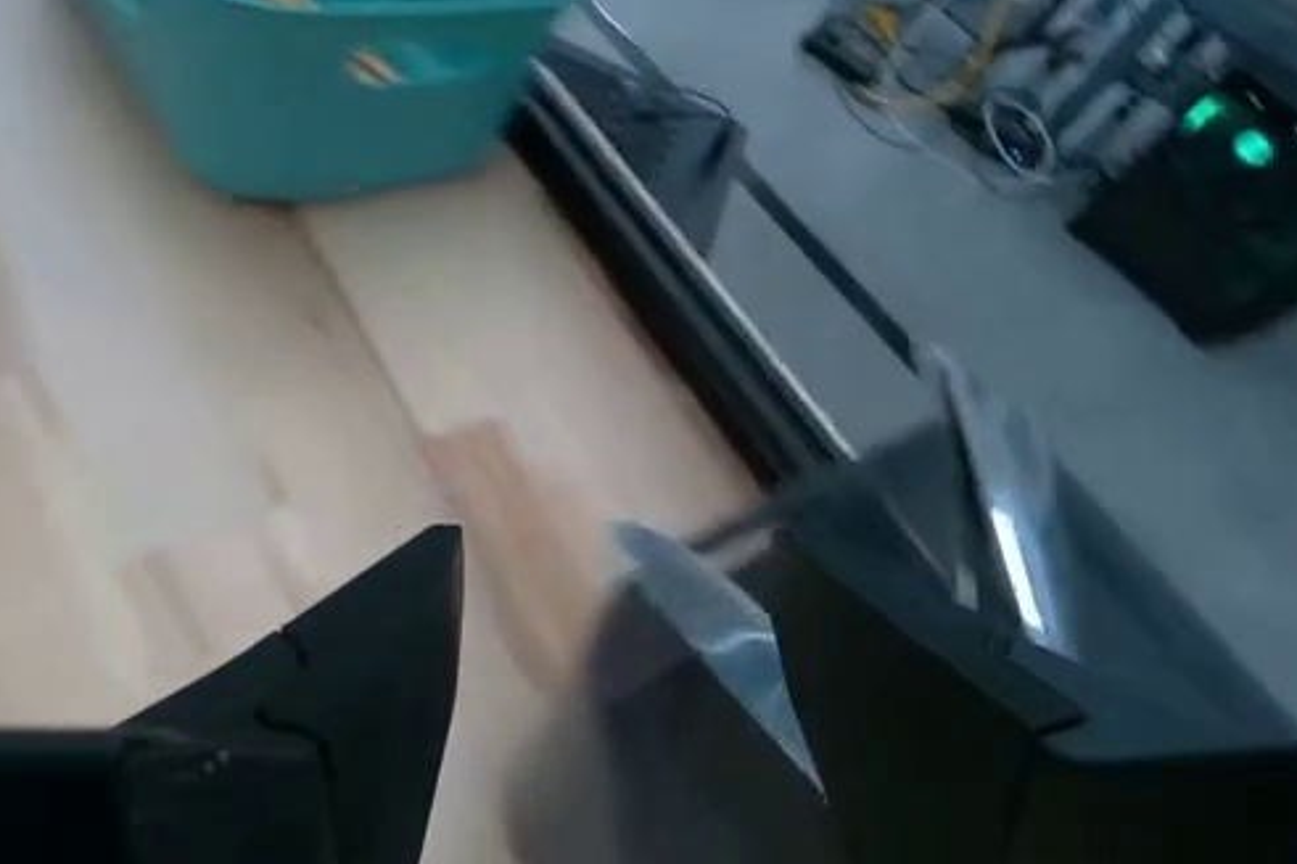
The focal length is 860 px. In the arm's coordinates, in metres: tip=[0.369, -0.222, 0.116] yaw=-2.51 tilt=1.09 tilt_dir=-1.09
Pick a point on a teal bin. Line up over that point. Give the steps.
Teal bin: at (291, 130)
Spot straight below the gripper: (445, 813)
Error right in the picture: about -0.071 m
Error up in the picture: about 0.174 m
Picture right, in the arm's axes = (cos(yaw), sin(yaw)) = (cos(-2.51), sin(-2.51)) = (-0.807, -0.590)
Picture up, in the arm's axes = (-sin(yaw), cos(yaw)) = (0.590, -0.807)
Move = error right * picture right + error up * picture up = -0.071 * (-0.807, -0.590) + 0.174 * (0.590, -0.807) = (0.160, -0.099) m
New position = tip + move = (0.369, -0.222) + (0.160, -0.099) = (0.529, -0.321) m
Length of the move = sqrt(0.160^2 + (-0.099)^2) = 0.188 m
Lined up before the move (within 0.02 m)? 0.188 >= 0.02, so no
